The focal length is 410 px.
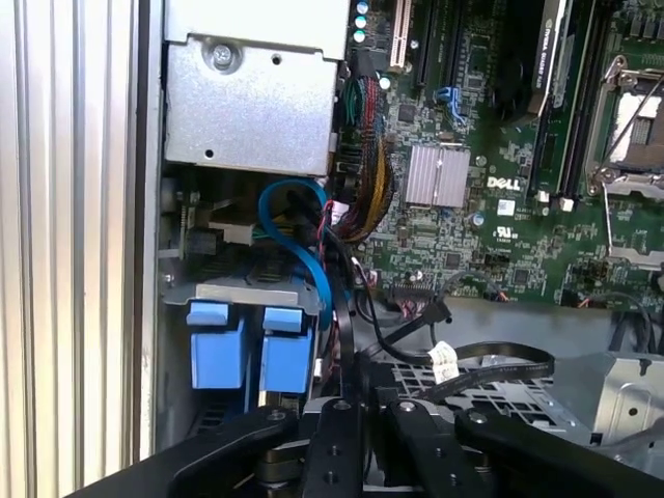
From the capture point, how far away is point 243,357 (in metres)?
0.189

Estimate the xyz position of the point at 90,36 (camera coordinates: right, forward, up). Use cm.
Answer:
(-17.4, 29.1, 15.6)

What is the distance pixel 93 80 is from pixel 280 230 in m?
0.191

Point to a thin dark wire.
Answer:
(348, 322)

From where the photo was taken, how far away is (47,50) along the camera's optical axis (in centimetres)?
29.0

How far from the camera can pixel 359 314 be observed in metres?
0.328

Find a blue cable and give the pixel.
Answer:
(295, 246)

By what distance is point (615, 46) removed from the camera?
0.964 ft

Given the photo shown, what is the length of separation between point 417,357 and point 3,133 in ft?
1.165

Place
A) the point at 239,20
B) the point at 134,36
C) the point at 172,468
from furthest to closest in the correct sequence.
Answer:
the point at 134,36, the point at 239,20, the point at 172,468

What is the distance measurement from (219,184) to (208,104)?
0.060 m

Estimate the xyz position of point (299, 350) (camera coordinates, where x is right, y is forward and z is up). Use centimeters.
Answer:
(-1.5, 18.2, -4.3)

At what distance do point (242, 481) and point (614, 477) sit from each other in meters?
0.083

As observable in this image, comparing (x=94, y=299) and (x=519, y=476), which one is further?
(x=94, y=299)

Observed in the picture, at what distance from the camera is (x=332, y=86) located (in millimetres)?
154

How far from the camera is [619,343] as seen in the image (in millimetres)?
352

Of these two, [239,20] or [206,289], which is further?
[206,289]

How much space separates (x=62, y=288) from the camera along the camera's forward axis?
0.320 metres

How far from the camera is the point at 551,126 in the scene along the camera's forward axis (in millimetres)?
291
